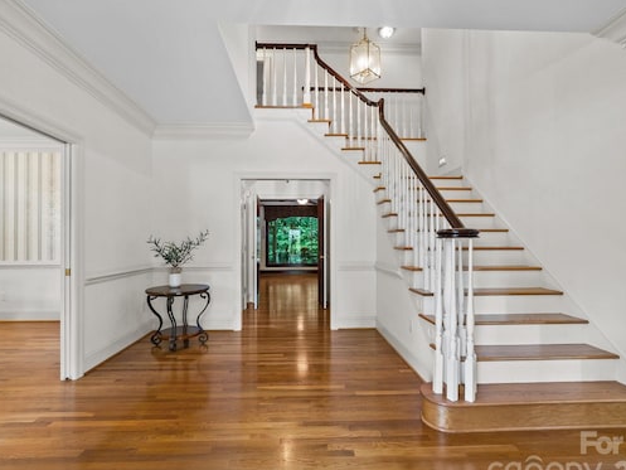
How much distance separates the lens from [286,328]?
4959 millimetres

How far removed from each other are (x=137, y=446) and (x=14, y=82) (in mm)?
2442

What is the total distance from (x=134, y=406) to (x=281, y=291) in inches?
238

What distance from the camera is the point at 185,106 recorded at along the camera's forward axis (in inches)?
162

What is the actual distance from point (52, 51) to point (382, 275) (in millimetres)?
3861

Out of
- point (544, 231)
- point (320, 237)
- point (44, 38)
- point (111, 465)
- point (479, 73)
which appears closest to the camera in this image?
point (111, 465)

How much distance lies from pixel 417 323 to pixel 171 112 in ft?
11.5

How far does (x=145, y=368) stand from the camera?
3.43 m

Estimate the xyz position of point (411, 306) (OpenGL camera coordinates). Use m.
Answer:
(0.91, -0.66, -3.48)

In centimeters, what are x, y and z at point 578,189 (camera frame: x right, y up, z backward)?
(206, 35, -294)

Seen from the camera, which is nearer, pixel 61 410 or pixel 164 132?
pixel 61 410

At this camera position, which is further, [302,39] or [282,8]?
[302,39]

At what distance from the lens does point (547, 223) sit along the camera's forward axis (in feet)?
11.0

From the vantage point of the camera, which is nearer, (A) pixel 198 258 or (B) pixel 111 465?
(B) pixel 111 465

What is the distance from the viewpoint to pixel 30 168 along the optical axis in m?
5.54

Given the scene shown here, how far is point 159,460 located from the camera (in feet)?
6.64

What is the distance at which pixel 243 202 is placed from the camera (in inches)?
270

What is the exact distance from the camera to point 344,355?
381cm

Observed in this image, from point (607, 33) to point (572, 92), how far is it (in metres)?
0.52

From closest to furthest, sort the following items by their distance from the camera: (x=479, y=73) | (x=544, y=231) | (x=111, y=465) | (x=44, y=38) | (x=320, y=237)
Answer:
1. (x=111, y=465)
2. (x=44, y=38)
3. (x=544, y=231)
4. (x=479, y=73)
5. (x=320, y=237)

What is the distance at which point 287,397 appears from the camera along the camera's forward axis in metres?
2.81

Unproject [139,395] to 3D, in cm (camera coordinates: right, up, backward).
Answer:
(-133, -123, -285)

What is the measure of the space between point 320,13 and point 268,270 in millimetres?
12174
